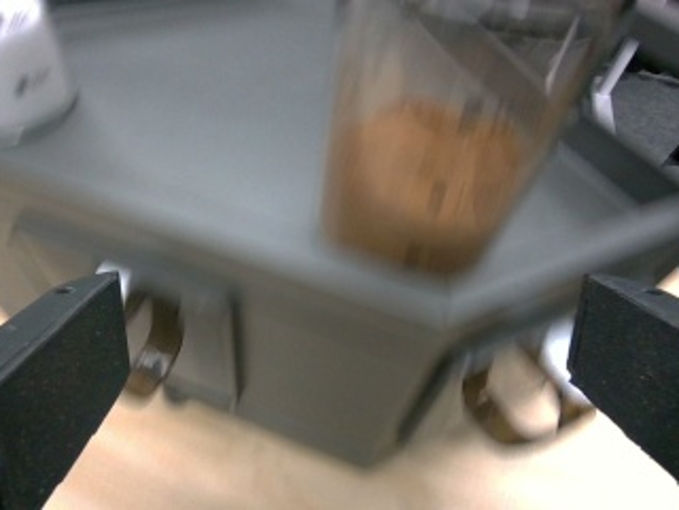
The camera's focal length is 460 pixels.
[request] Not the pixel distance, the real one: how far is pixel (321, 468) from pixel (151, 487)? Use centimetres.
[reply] 8.5
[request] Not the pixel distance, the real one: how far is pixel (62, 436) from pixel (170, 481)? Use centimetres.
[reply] 18.2
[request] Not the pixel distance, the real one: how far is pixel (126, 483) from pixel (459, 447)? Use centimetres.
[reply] 17.4
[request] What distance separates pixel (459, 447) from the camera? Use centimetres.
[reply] 25.6
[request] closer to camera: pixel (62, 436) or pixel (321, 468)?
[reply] pixel (62, 436)
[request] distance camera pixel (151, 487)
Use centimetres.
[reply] 22.0
